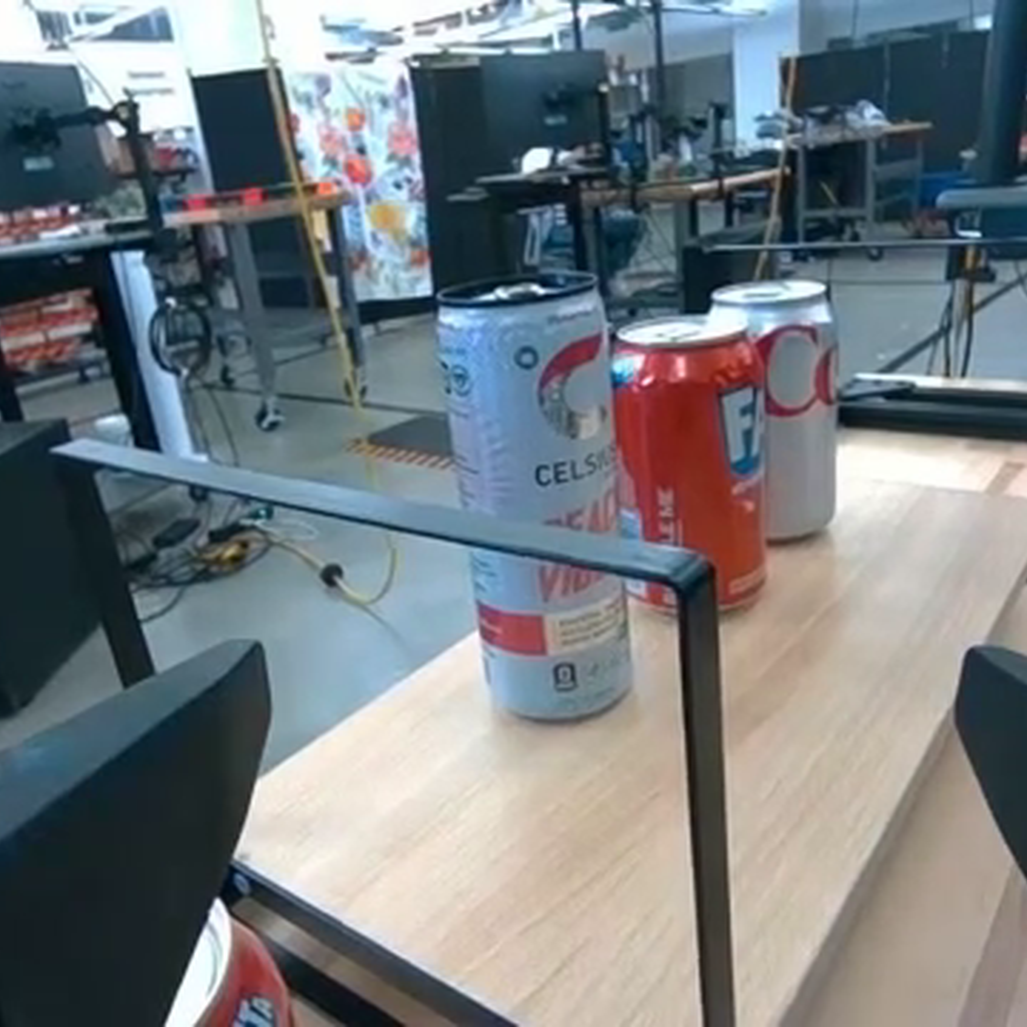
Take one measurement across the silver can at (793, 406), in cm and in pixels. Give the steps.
True size ≈ 12.4 cm
Edge pixels: (763, 284), (824, 525)
Size in the image = sqrt((824 - 763)^2 + (525 - 284)^2) = 249 px
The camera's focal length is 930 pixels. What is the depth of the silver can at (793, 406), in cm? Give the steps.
Distance from the camera = focal length * true size / size in the image = 930 * 12.4 / 249 = 46.3 cm
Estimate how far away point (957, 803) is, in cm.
33.3
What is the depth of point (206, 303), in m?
4.71
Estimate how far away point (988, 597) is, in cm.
38.4
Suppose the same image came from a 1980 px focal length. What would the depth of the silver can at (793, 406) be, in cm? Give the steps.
Distance from the camera = focal length * true size / size in the image = 1980 * 12.4 / 249 = 98.6 cm
